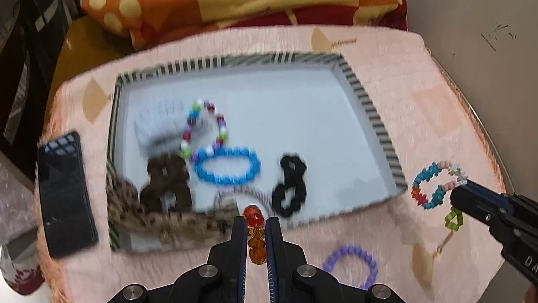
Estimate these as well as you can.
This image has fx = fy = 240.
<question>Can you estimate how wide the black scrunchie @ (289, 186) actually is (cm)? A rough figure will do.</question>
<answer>~3 cm</answer>
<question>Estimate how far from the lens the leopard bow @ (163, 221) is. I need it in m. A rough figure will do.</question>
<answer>~0.22 m</answer>
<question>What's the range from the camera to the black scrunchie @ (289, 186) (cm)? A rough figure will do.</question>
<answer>~26 cm</answer>
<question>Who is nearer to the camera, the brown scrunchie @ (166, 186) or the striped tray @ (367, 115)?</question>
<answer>the brown scrunchie</answer>
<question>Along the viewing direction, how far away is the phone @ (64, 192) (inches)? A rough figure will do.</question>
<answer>~9 in</answer>
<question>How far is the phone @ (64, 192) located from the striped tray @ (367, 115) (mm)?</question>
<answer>~405 mm</answer>
